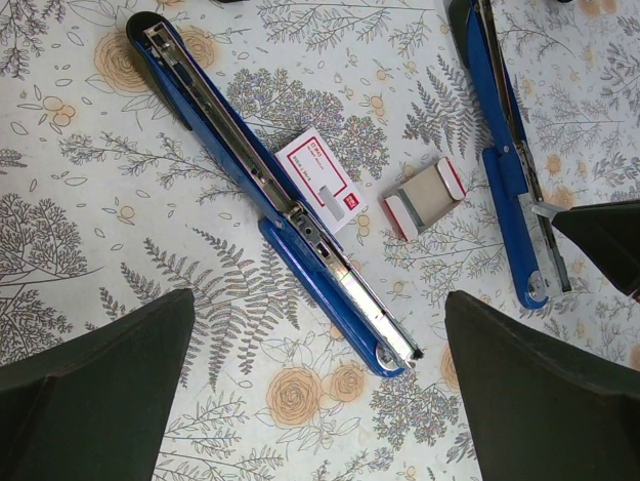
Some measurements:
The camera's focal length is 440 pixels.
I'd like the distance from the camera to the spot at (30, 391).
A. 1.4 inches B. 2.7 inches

B. 2.7 inches

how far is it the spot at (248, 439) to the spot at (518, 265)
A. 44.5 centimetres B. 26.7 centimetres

B. 26.7 centimetres

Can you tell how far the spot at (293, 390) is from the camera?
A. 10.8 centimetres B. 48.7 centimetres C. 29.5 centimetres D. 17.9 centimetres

C. 29.5 centimetres

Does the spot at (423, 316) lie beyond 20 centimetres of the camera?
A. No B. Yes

B. Yes

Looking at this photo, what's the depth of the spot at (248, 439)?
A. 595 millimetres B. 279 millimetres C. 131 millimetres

B. 279 millimetres

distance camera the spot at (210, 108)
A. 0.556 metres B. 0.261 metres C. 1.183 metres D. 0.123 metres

B. 0.261 metres

